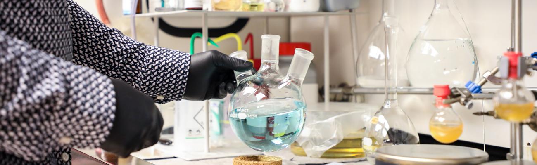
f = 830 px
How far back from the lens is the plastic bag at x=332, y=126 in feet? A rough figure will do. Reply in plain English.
The plastic bag at x=332, y=126 sits about 6 feet away.
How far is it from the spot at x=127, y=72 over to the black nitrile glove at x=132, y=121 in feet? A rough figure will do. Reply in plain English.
It comes to 1 foot.
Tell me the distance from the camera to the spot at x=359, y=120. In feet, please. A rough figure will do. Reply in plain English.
It's about 6 feet away.
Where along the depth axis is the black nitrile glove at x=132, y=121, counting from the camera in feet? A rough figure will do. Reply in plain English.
Around 4 feet.
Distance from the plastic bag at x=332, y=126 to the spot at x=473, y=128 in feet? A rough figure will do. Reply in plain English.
Estimated: 1 foot.
